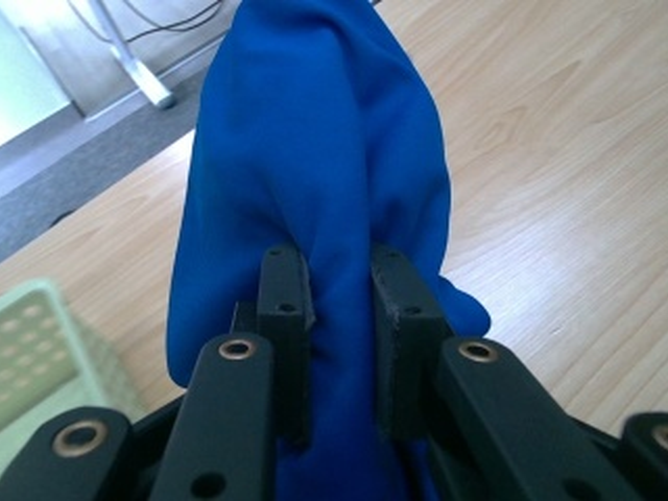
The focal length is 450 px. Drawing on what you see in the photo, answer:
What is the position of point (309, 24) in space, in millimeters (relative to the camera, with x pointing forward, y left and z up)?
(112, 6, 56)

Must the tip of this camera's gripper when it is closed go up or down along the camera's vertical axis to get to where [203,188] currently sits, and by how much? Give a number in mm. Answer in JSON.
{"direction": "up", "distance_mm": 24}

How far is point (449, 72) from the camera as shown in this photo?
1.393 feet

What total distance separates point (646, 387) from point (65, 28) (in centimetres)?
216.2

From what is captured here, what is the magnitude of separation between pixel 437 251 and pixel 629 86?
34.6 centimetres

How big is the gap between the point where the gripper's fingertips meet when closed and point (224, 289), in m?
0.028

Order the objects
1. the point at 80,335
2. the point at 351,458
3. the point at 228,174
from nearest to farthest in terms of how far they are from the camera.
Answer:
1. the point at 351,458
2. the point at 228,174
3. the point at 80,335

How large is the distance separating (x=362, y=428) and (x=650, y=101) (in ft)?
1.304

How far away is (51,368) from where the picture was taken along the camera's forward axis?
29.8 centimetres

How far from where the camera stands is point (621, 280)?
296 mm

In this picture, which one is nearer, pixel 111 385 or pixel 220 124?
pixel 220 124

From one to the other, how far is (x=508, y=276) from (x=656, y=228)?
10.0 centimetres

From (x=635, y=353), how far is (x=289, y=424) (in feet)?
0.861

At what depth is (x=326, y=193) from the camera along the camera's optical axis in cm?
9.7

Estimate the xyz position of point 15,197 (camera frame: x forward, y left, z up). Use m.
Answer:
(1.439, 1.082, 0.181)

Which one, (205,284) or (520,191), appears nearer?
(205,284)

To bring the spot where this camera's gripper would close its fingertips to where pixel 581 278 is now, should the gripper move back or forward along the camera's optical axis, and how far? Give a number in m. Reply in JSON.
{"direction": "forward", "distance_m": 0.186}

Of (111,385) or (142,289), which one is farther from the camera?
(142,289)

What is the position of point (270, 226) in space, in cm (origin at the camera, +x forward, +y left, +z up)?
(11.1, 1.6, 0.6)

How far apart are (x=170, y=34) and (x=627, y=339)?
1.912 meters

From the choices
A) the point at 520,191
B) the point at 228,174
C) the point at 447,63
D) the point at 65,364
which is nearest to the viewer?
the point at 228,174

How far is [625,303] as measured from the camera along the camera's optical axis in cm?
28.7

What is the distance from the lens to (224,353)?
7.0 cm

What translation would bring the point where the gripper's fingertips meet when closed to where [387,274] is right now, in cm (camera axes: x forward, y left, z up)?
(-2.1, -1.2, 0.3)

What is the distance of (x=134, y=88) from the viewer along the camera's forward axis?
5.241ft

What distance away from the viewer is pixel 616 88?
0.382m

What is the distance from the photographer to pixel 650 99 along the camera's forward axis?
0.371m
